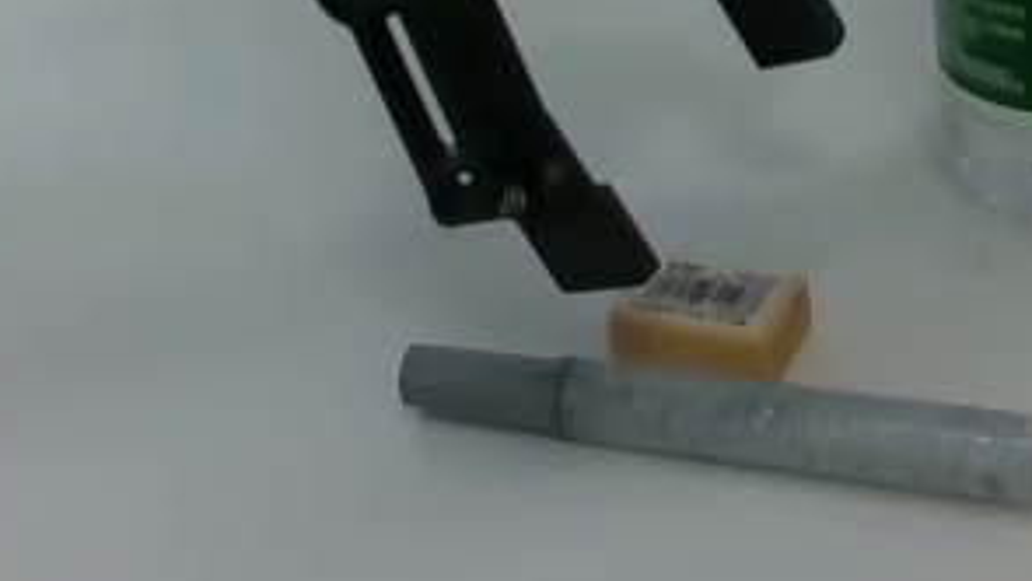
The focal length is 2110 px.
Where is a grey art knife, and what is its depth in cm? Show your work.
Pixel: (764, 418)
Opposite edges: (765, 473), (778, 383)
Size in the image = sqrt((778 - 765)**2 + (473 - 383)**2) = 91 px
Actual size ~ 1.6 cm
Distance from the camera = focal length * actual size / size in the image = 2110 * 1.6 / 91 = 37.1 cm
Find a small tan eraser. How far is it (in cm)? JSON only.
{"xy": [711, 313], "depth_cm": 38.9}
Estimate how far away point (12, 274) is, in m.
0.47
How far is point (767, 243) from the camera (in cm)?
43.3
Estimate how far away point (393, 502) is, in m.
0.38
